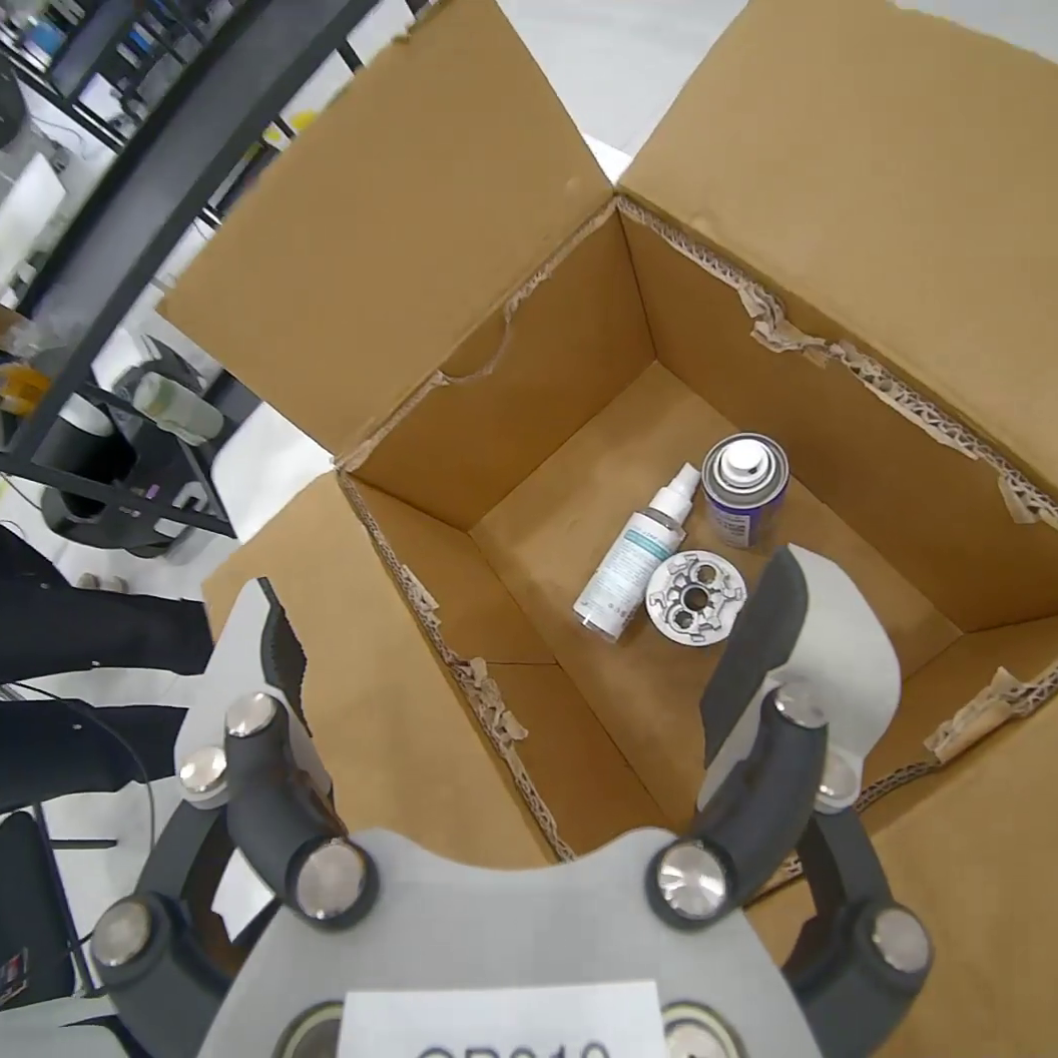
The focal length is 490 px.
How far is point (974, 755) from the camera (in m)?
0.157
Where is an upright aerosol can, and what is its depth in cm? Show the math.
Location: (745, 480)
Opposite edges: (700, 474), (782, 501)
Apparent span = sqrt((782 - 700)^2 + (501 - 474)^2) = 86 px
Actual span: about 4.6 cm
Depth = focal length * actual span / apparent span = 490 * 4.6 / 86 = 26.2 cm
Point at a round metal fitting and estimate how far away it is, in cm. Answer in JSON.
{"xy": [695, 598], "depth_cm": 29.4}
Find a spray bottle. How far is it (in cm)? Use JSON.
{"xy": [634, 567], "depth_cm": 32.9}
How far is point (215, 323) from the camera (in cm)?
24.8
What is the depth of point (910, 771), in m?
0.176
